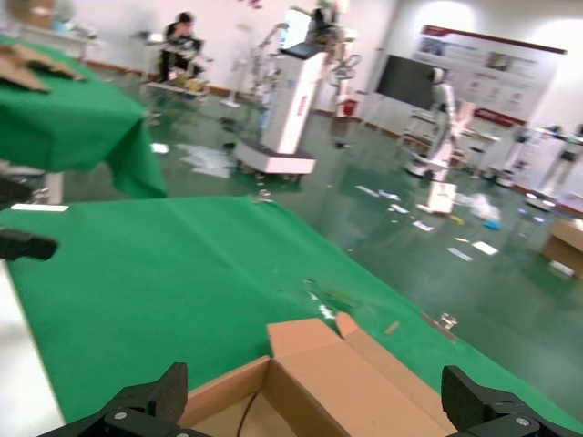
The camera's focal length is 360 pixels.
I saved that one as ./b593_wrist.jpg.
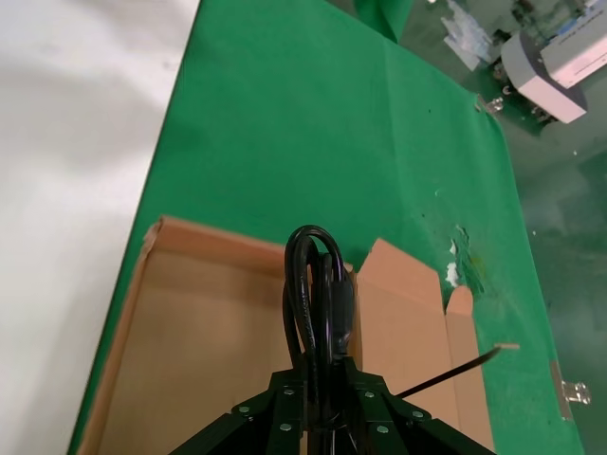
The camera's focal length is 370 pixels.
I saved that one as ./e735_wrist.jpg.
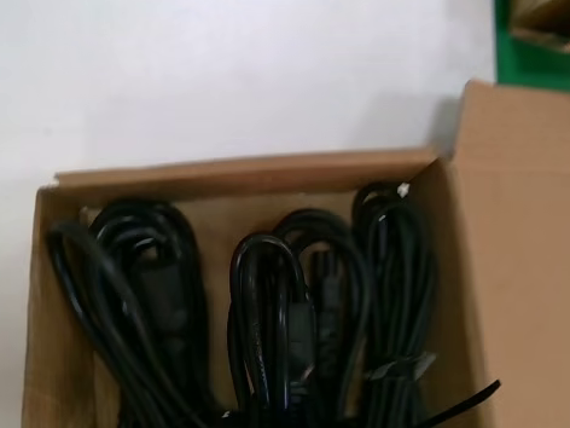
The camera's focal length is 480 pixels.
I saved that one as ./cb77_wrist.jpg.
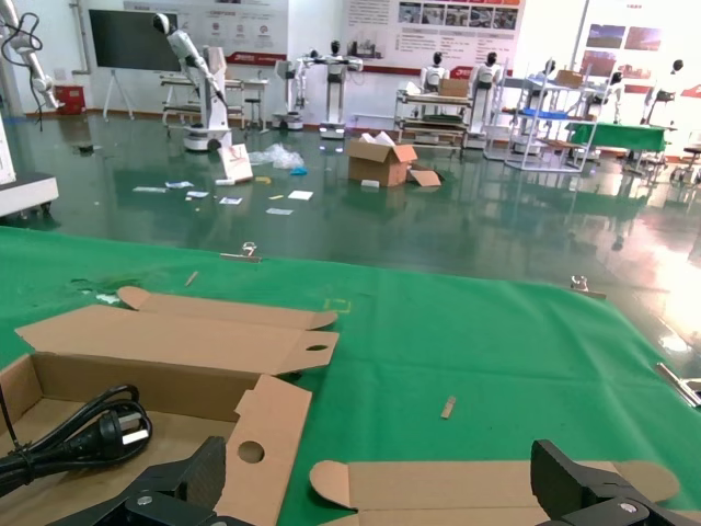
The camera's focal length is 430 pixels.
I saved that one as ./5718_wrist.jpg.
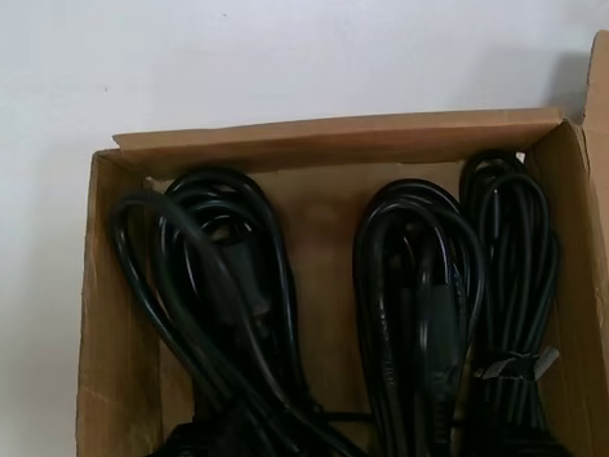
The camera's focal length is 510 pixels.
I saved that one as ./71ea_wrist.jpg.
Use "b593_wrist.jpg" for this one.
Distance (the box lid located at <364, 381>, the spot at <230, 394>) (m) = 0.18
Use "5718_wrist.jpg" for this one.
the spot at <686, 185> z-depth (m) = 4.66
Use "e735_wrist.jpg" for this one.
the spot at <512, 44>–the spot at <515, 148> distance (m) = 0.83
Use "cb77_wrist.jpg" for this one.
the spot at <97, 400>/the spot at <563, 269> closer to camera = spot at <97, 400>
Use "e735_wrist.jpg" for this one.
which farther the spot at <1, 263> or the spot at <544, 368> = spot at <544, 368>
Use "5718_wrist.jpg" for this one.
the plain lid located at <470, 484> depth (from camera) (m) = 0.36
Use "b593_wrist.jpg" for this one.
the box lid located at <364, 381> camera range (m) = 0.46
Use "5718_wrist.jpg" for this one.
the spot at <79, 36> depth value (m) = 5.51
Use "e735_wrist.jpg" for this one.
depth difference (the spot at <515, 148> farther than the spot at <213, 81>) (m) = 2.12
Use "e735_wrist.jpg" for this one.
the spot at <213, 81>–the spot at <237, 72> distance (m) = 0.04
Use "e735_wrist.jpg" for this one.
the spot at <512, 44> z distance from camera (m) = 2.70
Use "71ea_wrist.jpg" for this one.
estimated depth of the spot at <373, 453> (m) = 0.22
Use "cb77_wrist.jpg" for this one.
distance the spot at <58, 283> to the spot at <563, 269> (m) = 0.27
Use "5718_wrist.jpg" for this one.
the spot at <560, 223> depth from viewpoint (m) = 3.40
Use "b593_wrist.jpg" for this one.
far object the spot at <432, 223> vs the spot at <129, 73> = spot at <129, 73>
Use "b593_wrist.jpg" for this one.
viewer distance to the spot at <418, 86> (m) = 6.03
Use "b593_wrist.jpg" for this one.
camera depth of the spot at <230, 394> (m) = 0.38
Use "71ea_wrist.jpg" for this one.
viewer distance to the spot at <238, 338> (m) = 0.19
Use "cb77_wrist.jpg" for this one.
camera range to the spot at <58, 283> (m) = 0.21
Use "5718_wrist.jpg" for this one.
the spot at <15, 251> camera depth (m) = 0.71
